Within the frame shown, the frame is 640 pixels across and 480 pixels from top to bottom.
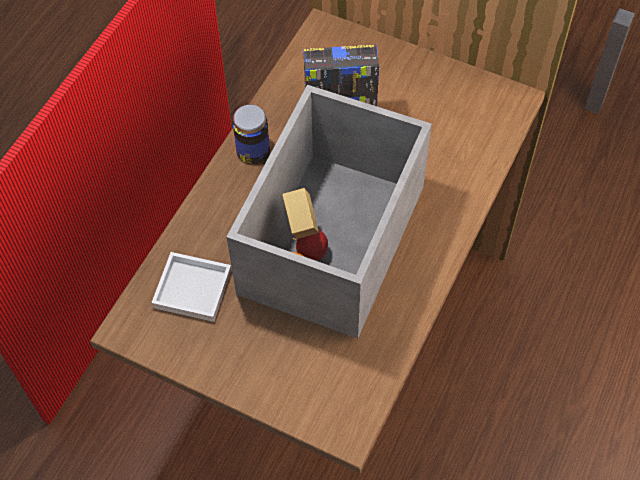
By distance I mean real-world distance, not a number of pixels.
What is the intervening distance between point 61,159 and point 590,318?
149.3 cm

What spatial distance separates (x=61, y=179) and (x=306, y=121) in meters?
0.580

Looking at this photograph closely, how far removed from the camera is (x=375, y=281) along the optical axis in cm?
201.5

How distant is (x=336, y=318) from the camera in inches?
79.03

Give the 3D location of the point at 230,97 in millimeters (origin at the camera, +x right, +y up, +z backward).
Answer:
(-281, 447, -3309)

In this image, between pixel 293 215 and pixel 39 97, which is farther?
pixel 39 97

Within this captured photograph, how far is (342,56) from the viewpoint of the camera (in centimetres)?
213.6

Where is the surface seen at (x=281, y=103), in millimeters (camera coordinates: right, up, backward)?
(-86, 303, -2344)

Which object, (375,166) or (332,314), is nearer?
(332,314)

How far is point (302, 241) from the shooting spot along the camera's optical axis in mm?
2084

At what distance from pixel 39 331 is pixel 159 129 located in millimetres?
587

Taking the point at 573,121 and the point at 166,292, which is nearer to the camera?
the point at 166,292

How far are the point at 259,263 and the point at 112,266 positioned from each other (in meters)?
0.897

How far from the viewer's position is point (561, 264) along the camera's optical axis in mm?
2985

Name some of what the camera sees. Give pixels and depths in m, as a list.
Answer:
- jar [251, 134]: 2.169 m
- box [300, 213]: 2.030 m

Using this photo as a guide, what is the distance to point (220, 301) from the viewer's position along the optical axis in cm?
208.2

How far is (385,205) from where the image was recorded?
2.198 metres

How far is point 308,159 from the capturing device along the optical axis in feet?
7.341
